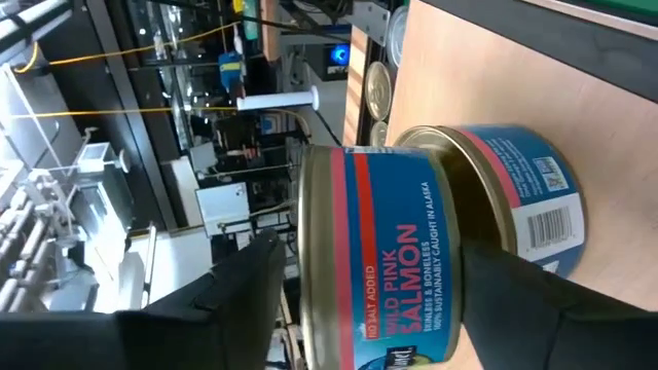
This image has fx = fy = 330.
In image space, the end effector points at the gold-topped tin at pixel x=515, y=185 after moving up.
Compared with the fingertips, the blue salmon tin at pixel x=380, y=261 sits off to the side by 3 millimetres to the right.
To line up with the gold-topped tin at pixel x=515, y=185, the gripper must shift right.
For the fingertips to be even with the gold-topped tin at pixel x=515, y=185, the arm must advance 15 millimetres.
